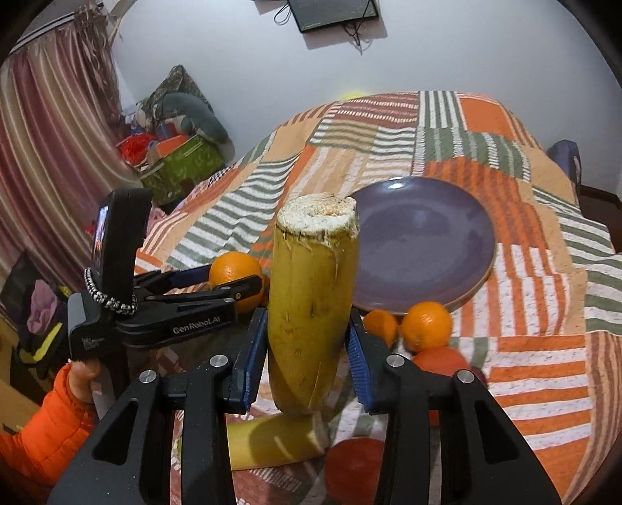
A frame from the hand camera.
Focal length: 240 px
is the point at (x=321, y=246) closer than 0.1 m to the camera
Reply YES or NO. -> YES
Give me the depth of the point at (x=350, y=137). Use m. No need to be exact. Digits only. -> 0.41
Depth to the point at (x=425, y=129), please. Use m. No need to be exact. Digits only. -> 0.37
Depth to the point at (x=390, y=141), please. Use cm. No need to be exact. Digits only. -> 39
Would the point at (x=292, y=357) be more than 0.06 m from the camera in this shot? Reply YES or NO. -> YES
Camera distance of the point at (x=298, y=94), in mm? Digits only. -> 1116
